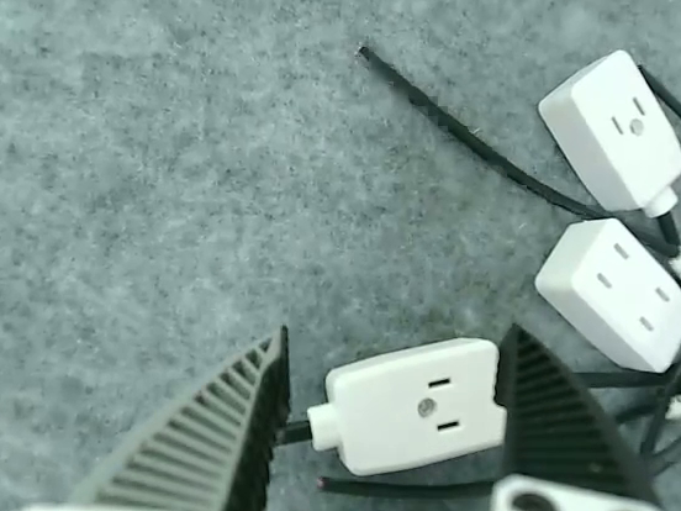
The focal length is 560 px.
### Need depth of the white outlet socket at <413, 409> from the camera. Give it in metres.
0.125

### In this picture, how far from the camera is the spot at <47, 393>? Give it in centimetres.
13.1

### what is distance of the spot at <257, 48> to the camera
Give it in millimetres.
138

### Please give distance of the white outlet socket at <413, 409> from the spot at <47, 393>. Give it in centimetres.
8.5

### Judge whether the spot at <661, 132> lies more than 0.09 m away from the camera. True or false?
true

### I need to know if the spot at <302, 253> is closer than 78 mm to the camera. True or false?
false

